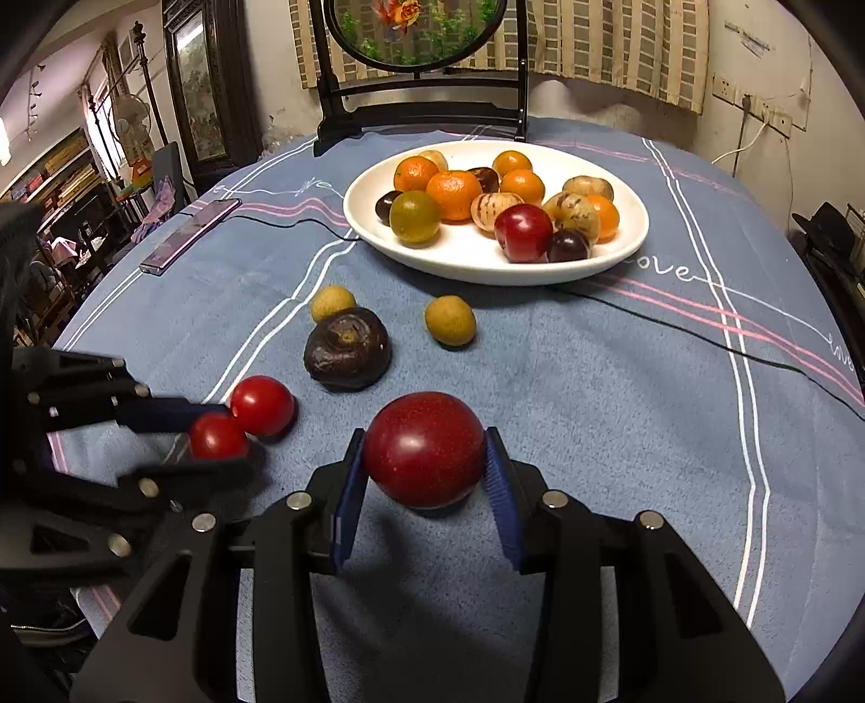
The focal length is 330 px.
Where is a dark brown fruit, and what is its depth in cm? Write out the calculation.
Position in the image: (346, 355)
Opposite edges: (307, 371), (387, 333)
Span in the image = √((387 − 307)² + (371 − 333)²) = 89 px
True span ≈ 4.5 cm
Distance = focal length × true span ÷ span in the image = 330 × 4.5 ÷ 89 = 16.7 cm
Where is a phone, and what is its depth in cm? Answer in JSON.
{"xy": [166, 252], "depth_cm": 30.5}
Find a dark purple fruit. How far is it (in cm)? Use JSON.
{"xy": [569, 245], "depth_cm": 17.6}
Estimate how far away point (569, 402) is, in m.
0.149
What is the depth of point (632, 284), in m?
0.195
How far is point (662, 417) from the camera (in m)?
0.135
